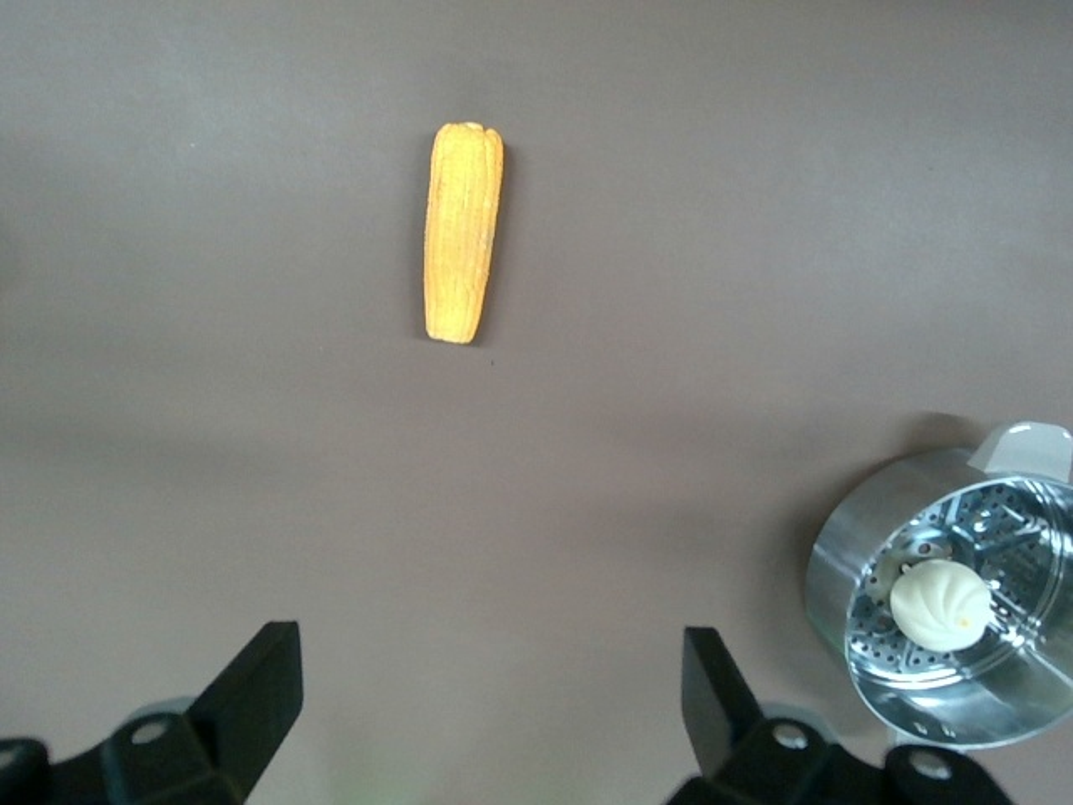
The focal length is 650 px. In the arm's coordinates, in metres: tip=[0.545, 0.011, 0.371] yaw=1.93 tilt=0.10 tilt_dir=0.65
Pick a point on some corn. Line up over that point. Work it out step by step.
Corn: pixel (466, 150)
Spot straight below the gripper: (510, 382)
Error right in the image ≈ -0.027 m
Error up in the image ≈ 0.172 m
Image right, in the arm's axes = (cos(yaw), sin(yaw)) = (cos(1.93), sin(1.93)) = (-0.352, 0.936)
Image up, in the arm's axes = (-sin(yaw), cos(yaw)) = (-0.936, -0.352)
Move = error right * image right + error up * image up = -0.027 * (-0.352, 0.936) + 0.172 * (-0.936, -0.352) = (-0.151, -0.086) m
New position = tip + move = (0.545, 0.011) + (-0.151, -0.086) = (0.394, -0.075) m
Distance to move = sqrt((-0.151)^2 + (-0.086)^2) = 0.174 m
Lined up already (within 0.02 m)? 0.174 >= 0.02, so no
